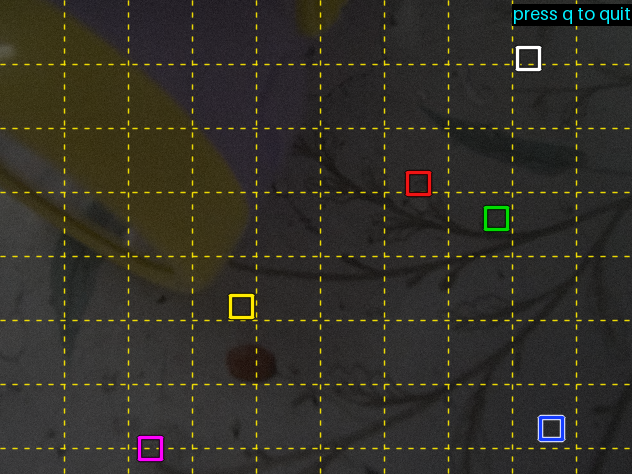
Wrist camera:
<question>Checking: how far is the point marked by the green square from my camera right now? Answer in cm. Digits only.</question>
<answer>8.8</answer>
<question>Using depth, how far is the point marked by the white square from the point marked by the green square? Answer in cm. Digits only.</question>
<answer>3.8</answer>
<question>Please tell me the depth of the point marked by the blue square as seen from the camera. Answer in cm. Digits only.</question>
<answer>8.0</answer>
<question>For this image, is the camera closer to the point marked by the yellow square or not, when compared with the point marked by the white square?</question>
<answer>Yes.</answer>
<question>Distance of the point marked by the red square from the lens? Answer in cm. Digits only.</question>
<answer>8.8</answer>
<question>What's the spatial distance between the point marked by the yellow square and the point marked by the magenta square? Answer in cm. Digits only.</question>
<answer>2.4</answer>
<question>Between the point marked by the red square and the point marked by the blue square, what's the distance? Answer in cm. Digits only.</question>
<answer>4.4</answer>
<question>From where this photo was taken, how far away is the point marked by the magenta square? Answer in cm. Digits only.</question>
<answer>6.9</answer>
